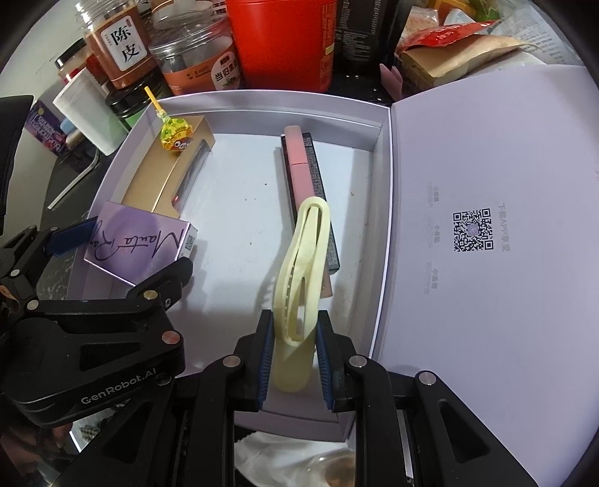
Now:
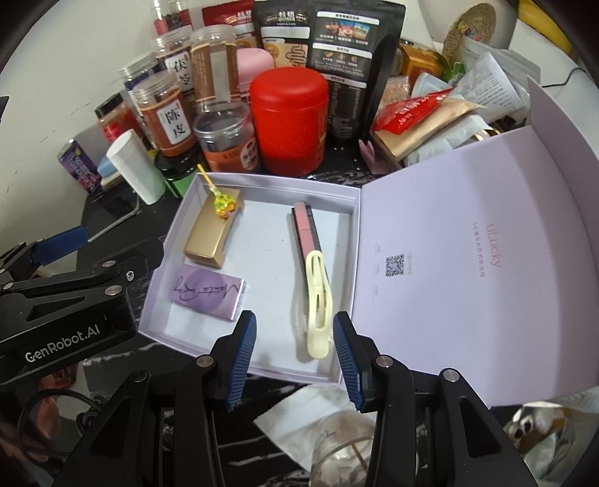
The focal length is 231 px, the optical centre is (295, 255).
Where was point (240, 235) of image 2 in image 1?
[204, 180]
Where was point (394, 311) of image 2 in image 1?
[472, 326]
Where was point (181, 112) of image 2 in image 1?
[132, 30]
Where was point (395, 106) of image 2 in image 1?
[427, 29]
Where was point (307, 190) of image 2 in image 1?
[306, 110]
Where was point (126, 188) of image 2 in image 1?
[88, 142]
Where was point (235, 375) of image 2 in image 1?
on the gripper
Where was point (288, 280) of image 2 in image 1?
[270, 246]
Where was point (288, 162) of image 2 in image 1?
[279, 80]
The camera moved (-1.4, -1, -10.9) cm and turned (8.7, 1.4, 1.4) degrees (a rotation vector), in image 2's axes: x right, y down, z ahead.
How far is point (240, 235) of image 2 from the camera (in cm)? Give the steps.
Same point in image 1: (204, 180)
Lens distortion: too large to triangulate
Depth ≈ 30.2 cm
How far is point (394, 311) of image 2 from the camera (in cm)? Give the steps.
Same point in image 1: (472, 326)
Lens distortion: too large to triangulate
Depth ≈ 17.1 cm
